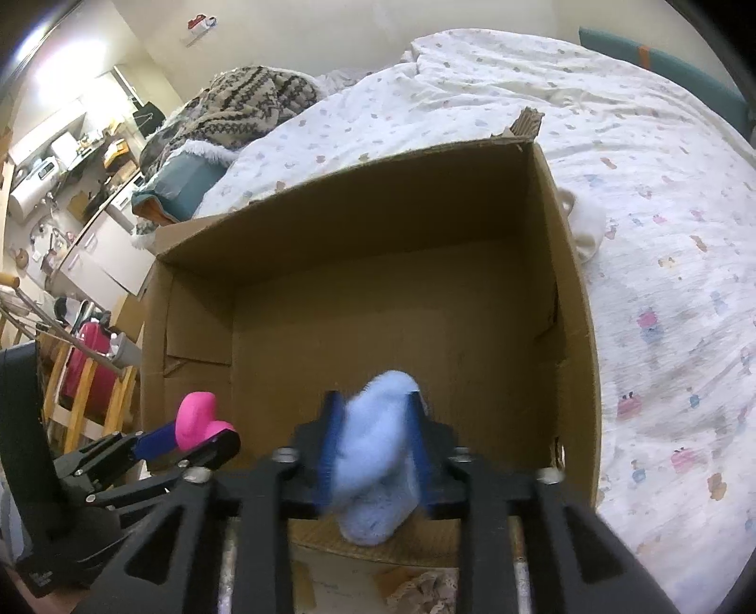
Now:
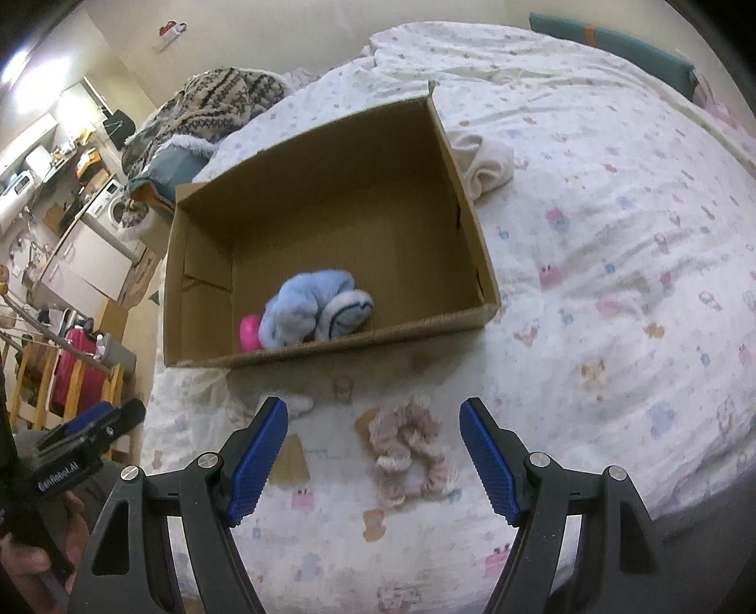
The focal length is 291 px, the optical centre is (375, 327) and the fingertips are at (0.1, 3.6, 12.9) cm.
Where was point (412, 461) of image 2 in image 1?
out of view
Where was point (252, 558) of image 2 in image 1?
out of view
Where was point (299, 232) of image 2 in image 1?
[320, 304]
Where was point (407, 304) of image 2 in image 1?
[471, 445]
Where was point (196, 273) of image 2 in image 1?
[183, 351]
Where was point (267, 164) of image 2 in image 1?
[285, 209]
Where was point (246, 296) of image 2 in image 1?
[250, 377]
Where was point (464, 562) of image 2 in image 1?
out of view
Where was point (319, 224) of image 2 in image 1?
[348, 298]
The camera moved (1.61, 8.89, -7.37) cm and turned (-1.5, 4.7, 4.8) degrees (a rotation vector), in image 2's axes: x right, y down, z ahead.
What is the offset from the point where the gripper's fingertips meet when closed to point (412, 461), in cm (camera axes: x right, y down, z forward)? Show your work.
Same point in image 1: out of view, so can't triangulate
Estimated depth ≈ 18.9 cm
Right of the camera ≈ 2.6 cm
Down from the camera ≈ 9.4 cm
Offset = (right, down, depth) − fingertips = (2.6, 9.4, 18.9) − (0.1, 3.6, 12.9) = (2.5, 5.8, 6.0) cm
Would closing now pinch that exact spot? no
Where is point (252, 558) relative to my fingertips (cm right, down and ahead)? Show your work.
Same point in image 1: out of view, so can't triangulate
Estimated depth ≈ 17.4 cm
Right of the camera ≈ -10.7 cm
Down from the camera ≈ 20.0 cm
Offset = (right, down, depth) − fingertips = (-10.7, 20.0, 17.4) − (0.1, 3.6, 12.9) = (-10.8, 16.4, 4.5) cm
Would closing now pinch that exact spot? no
